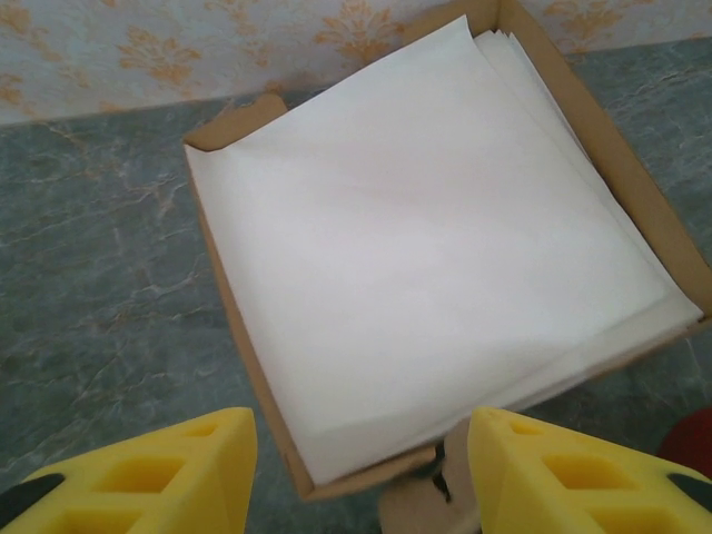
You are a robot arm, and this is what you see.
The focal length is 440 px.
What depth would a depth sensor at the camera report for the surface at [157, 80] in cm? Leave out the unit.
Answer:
32.1
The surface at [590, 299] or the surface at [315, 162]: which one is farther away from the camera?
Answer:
surface at [315, 162]
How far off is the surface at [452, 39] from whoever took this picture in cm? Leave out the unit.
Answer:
26.3
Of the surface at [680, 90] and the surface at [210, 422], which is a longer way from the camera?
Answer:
surface at [680, 90]
